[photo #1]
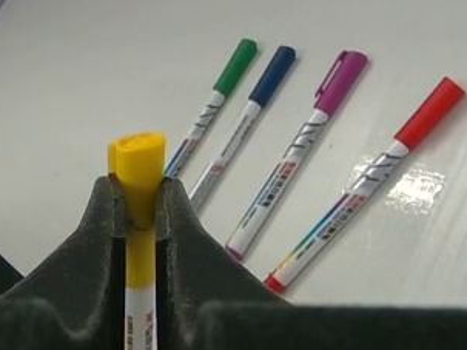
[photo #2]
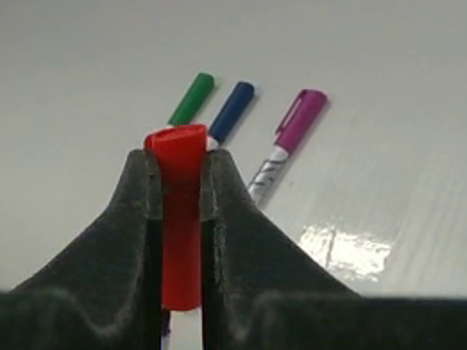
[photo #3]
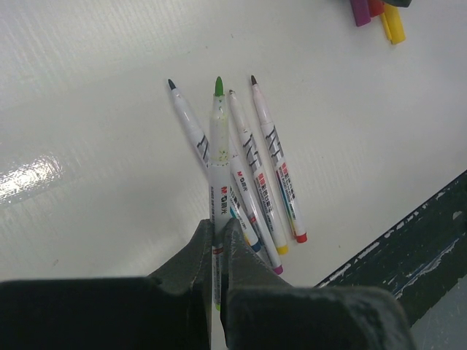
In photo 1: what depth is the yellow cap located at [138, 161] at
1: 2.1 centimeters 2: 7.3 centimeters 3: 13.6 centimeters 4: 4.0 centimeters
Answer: 3
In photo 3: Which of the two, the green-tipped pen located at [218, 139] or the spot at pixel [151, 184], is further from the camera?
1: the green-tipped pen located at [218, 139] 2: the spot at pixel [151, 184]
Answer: 2
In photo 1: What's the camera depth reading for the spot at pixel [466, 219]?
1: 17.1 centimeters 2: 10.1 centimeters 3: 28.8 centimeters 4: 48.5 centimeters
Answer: 3
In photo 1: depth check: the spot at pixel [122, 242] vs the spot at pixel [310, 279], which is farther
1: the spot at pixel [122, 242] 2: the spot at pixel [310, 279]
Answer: 2
